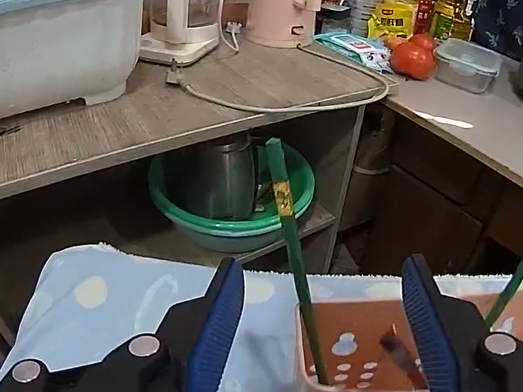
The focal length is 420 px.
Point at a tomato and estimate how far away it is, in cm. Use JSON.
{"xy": [413, 58], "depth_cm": 86.8}
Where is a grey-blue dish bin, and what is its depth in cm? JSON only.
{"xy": [7, 54], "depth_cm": 39.8}
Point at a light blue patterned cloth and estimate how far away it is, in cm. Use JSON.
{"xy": [116, 327], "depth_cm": 31.6}
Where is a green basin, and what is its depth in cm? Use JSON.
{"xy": [218, 225], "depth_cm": 71.9}
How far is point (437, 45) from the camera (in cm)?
92.5
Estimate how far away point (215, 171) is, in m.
0.776
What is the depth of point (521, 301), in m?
0.254
